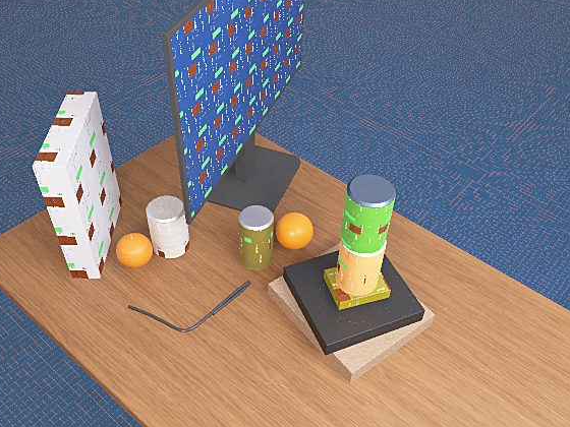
The camera's distance to the box @ (79, 183) is greater than its distance to the can @ (366, 214) by 0.141 meters.
The estimated depth of the monitor @ (237, 76) from the camera is 1.086 meters.
The estimated depth of the spot at pixel (382, 280) from the camera is 1.039 meters.
